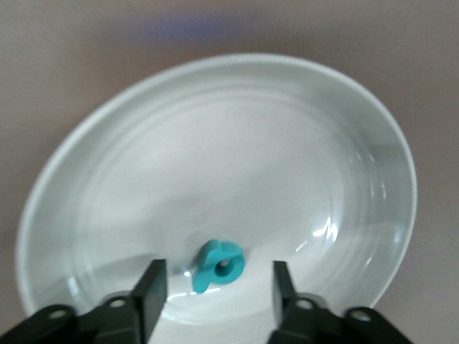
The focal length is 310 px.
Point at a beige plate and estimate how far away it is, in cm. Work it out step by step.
Position in the image: (223, 147)
Edges: (26, 204), (416, 204)
Size in the image = 416 - 26 = 390 px
Actual size ≈ 18.7 cm
Distance from the camera = focal length · actual size / size in the image = 310 · 18.7 / 390 = 14.9 cm
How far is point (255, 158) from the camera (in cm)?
15.5
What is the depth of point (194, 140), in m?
0.143
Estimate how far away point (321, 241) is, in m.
0.186
